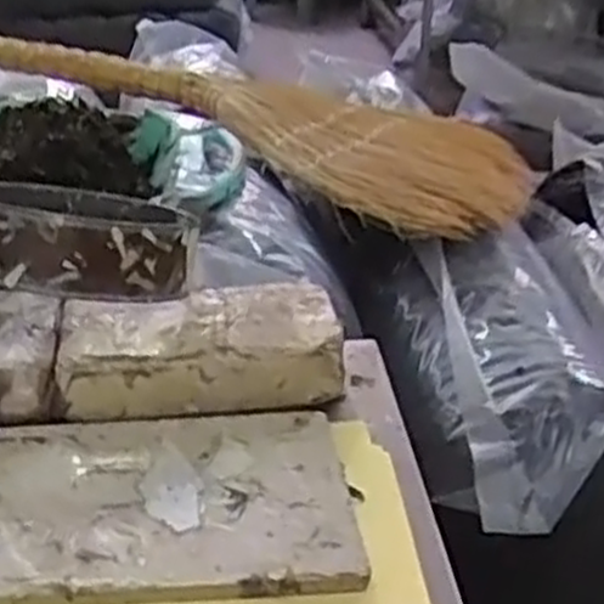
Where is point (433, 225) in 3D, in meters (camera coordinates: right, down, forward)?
(0.112, -0.064, 0.860)

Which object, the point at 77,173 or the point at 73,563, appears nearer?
the point at 73,563

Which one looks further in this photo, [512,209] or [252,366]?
[512,209]

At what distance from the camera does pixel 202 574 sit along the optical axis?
1.732ft

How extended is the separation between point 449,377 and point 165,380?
0.239 m

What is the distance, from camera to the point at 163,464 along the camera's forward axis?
0.609 meters

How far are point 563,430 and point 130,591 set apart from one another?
34.2cm

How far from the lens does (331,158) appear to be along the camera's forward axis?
953 millimetres

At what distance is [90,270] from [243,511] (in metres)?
0.190

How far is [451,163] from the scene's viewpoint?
38.03 inches

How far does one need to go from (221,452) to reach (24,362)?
0.147 metres

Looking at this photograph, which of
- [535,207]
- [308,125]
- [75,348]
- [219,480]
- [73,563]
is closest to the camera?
[73,563]

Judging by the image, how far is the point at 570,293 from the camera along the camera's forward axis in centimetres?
87.3

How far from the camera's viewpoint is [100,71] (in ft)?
3.729

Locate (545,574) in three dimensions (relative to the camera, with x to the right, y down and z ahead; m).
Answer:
(0.179, 0.202, 0.718)

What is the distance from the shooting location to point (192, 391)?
666 millimetres

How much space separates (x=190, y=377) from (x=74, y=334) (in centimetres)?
9.0

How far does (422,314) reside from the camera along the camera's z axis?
0.845 metres

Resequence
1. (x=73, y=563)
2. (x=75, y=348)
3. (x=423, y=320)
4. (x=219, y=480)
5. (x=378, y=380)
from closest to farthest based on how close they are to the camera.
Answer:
1. (x=73, y=563)
2. (x=219, y=480)
3. (x=75, y=348)
4. (x=378, y=380)
5. (x=423, y=320)

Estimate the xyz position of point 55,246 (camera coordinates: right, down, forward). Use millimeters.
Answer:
(-162, -37, 625)

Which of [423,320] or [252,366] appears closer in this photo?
[252,366]

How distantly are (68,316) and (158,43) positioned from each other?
2.580 ft

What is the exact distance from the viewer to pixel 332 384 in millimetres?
686
